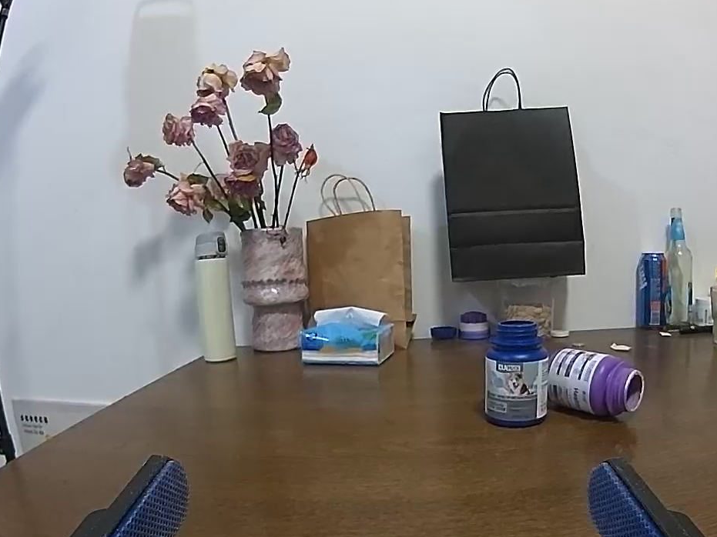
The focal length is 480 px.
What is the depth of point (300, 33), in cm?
90.8
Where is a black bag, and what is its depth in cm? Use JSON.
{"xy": [511, 171], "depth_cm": 81.6}
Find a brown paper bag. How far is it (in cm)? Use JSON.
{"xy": [357, 254], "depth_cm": 90.3}
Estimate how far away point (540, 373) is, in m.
0.435
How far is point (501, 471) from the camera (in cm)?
35.4
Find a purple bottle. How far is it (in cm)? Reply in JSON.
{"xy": [588, 382], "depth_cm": 43.4}
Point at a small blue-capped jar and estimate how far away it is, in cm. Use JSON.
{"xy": [515, 365], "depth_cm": 43.3}
